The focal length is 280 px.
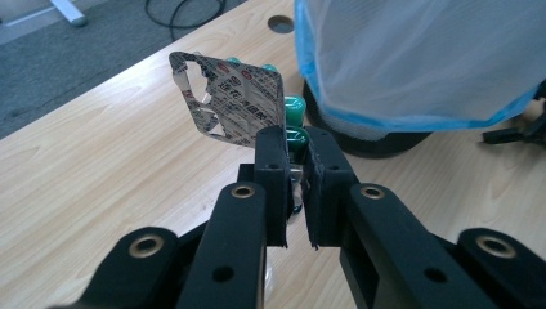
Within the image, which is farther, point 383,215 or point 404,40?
point 404,40

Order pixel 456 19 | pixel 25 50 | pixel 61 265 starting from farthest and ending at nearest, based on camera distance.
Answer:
1. pixel 25 50
2. pixel 61 265
3. pixel 456 19

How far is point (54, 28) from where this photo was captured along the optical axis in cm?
127.6

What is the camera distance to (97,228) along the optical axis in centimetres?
30.4

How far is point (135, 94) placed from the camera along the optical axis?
0.391 metres

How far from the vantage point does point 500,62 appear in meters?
0.196

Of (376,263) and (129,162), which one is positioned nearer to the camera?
(376,263)

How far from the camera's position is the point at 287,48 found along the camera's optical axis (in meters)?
0.462

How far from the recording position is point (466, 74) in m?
0.209

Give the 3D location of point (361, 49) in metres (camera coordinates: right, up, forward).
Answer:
(0.069, 0.083, 0.219)

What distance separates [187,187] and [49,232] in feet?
0.490

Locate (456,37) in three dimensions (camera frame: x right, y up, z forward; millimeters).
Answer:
(120, 76, 181)

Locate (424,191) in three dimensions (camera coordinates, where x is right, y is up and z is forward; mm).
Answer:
(197, -48, 362)

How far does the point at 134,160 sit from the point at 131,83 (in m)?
0.126

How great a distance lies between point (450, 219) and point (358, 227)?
346 millimetres

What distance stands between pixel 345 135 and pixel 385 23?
0.193m

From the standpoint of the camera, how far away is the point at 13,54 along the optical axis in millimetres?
1182

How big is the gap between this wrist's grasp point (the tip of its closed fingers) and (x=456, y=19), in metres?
0.148

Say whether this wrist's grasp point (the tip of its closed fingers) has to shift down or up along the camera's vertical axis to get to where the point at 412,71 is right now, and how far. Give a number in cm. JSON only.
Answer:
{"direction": "up", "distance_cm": 7.0}

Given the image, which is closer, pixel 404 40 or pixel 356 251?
pixel 356 251

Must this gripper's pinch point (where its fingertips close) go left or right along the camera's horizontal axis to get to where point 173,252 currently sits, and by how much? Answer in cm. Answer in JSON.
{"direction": "left", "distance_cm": 3.1}

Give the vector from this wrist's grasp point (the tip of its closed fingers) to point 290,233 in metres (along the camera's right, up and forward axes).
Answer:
(0.010, -0.084, 0.209)

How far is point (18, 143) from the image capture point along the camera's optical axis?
1.120 ft

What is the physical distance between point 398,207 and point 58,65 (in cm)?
151.2

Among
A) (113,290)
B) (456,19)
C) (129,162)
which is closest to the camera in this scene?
(113,290)

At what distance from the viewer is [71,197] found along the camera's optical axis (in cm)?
31.7

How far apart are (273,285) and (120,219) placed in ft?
0.605
